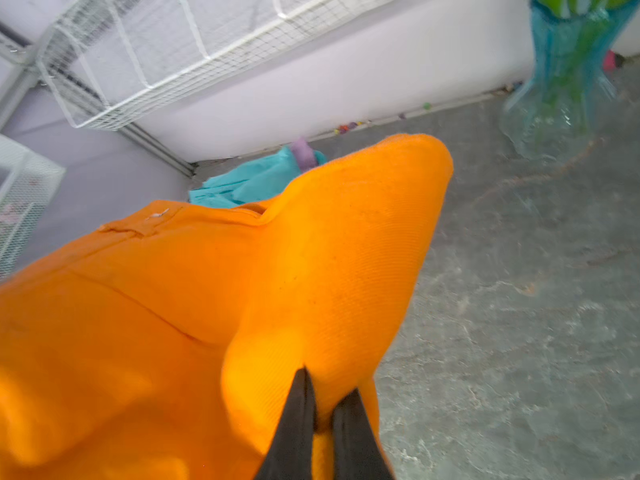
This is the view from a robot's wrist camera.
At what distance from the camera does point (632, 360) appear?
The depth is 11.1 inches.
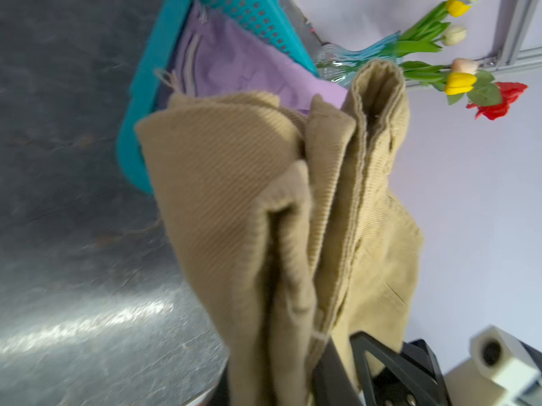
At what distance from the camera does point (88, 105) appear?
The depth is 9.3 inches.
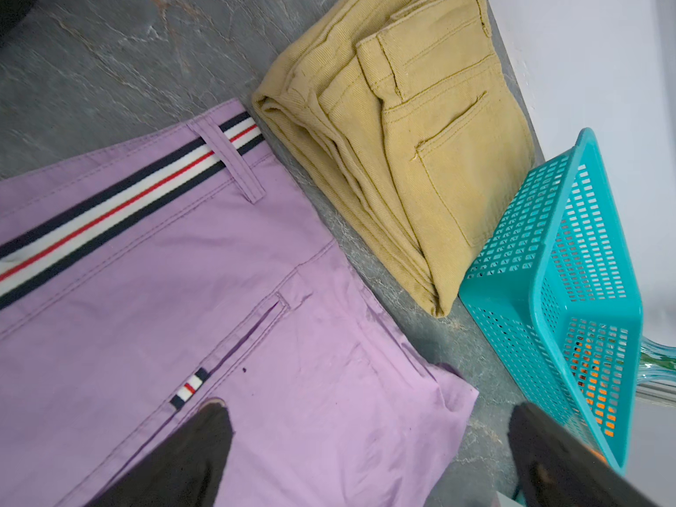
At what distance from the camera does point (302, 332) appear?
The depth is 9.0 inches.
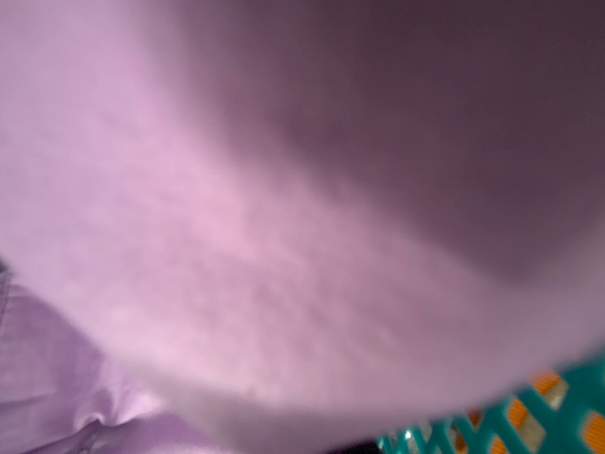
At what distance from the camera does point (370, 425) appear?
The depth is 4.1 inches.
